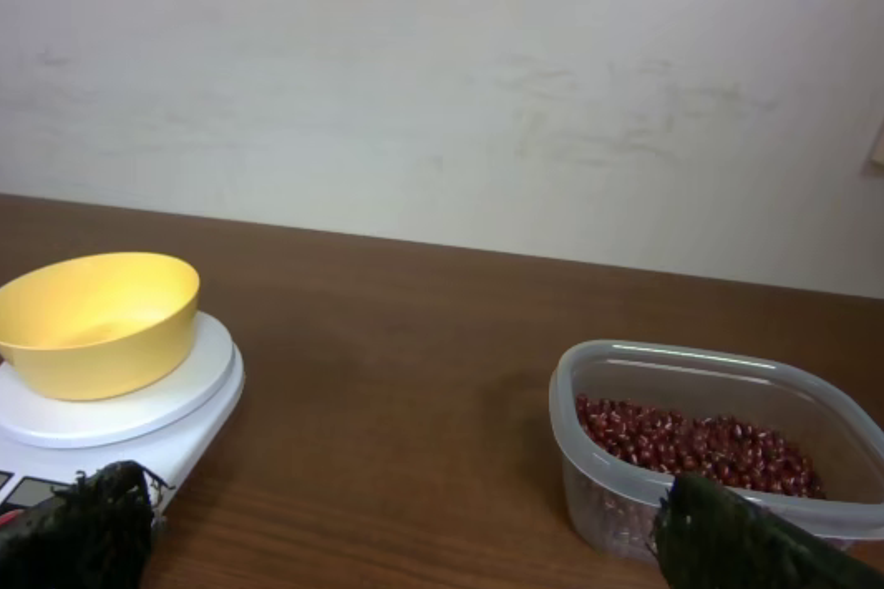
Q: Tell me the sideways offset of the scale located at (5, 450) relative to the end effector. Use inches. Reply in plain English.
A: About 8.8 in left, I think.
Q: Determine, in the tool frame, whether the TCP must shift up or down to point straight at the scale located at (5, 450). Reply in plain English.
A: Go down.
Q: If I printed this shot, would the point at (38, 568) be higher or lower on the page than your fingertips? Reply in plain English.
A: The point at (38, 568) is lower in the shot.
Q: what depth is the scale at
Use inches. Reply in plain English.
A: It's about 11.5 in away.
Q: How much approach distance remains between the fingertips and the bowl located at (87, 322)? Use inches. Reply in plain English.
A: 10.0 in in the pointing direction.
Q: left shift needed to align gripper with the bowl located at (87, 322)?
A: Yep
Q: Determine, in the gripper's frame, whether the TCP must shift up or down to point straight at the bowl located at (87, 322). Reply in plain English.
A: Move down.
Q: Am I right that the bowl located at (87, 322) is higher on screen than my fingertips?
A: Yep.
